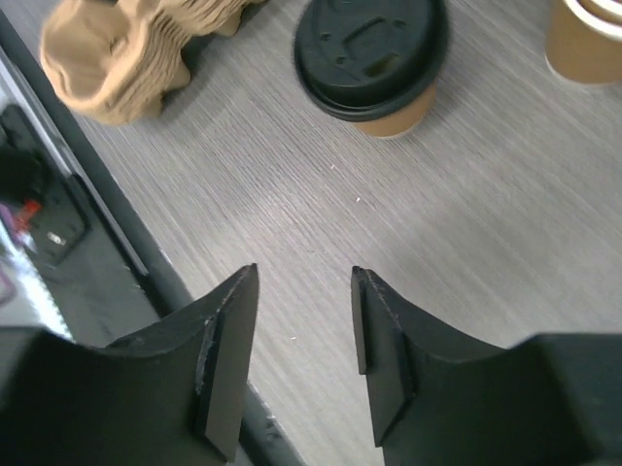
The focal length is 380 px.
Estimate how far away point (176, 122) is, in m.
0.365
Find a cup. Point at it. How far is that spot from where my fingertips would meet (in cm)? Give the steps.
Where the fingertips would meet: at (305, 278), depth ≈ 14.9 cm
Cup: at (370, 55), depth ≈ 19.7 cm
Ahead = object depth - fingertip depth = 19.7 - 14.9 = 4.8 cm
Right of the fingertips ≈ 3.3 cm
Down from the fingertips ≈ -11.0 cm
Distance = √(ahead² + right² + down²) = √(4.8² + 3.3² + (-11.0)²) = 12.4 cm
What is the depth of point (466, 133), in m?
0.276
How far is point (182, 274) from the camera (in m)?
0.352
